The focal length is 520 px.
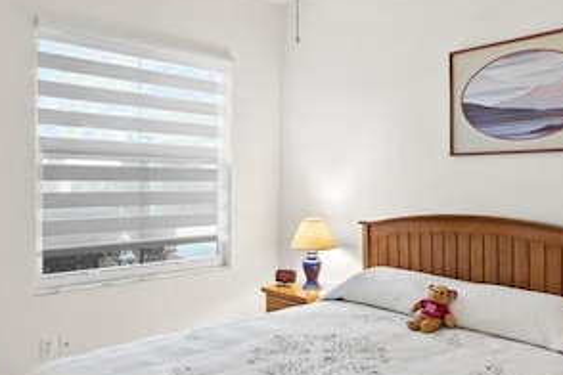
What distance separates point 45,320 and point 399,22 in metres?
2.72

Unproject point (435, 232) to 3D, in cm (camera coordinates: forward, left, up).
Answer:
(287, -89, -26)

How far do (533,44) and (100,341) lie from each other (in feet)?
9.65

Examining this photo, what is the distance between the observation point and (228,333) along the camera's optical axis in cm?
223

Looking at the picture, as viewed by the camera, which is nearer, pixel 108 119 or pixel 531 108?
pixel 531 108

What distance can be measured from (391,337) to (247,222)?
74.1 inches

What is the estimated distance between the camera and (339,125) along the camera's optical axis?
3.56m

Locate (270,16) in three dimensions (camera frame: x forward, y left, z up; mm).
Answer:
(4004, 61, 1313)

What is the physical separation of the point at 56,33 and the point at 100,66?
29cm

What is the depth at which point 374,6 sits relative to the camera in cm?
332

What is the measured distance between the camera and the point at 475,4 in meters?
2.77

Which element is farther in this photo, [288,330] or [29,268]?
[29,268]

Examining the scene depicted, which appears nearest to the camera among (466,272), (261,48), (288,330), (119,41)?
(288,330)

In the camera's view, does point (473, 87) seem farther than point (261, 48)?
No

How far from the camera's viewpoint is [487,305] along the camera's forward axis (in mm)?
2235

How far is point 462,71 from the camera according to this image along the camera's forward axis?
282 centimetres

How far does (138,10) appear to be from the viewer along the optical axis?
10.9 feet

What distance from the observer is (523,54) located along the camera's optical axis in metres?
2.56

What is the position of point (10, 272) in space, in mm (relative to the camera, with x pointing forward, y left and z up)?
(2886, 1447, -463)

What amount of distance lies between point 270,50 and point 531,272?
8.22ft

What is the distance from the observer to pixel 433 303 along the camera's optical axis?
2.35 meters

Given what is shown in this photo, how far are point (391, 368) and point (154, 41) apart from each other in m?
2.50

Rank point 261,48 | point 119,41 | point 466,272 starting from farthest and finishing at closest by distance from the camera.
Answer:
point 261,48
point 119,41
point 466,272
